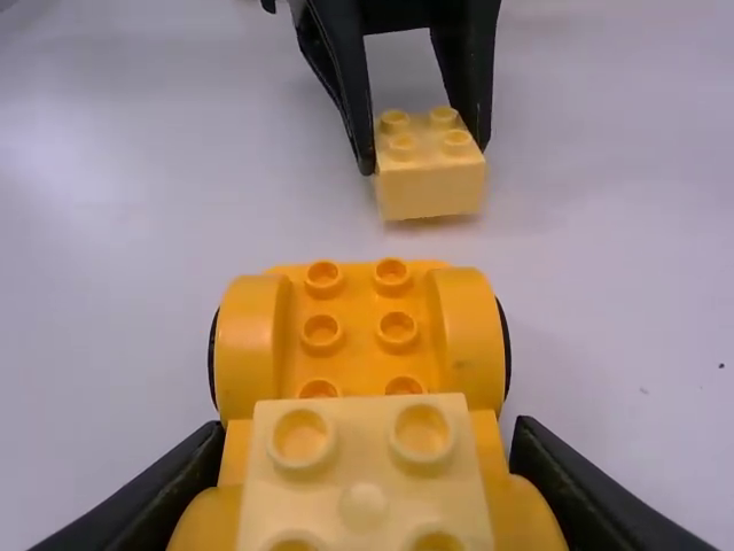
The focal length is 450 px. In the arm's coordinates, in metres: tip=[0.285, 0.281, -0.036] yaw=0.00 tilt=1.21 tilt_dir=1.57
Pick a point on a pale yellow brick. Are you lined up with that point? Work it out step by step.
Pale yellow brick: at (364, 475)
Spot straight below the gripper: (371, 445)
Offset right in the picture: about -0.001 m
Offset up in the picture: about -0.017 m
Picture right, in the arm's axes = (cos(yaw), sin(yaw)) = (cos(0.00), sin(0.00)) = (1.000, 0.000)
Picture up, in the arm's axes = (-sin(yaw), cos(yaw)) = (0.000, 1.000)
Move = offset right * picture right + offset up * picture up = -0.001 * (1.000, 0.000) + (-0.017) * (0.000, 1.000) = (-0.001, -0.017) m
Target = tip + move = (0.285, 0.281) + (-0.001, -0.017) = (0.284, 0.264) m
Distance to move = sqrt((-0.001)^2 + (-0.017)^2) = 0.017 m
Lined up (within 0.02 m)? 0.017 < 0.02, so yes
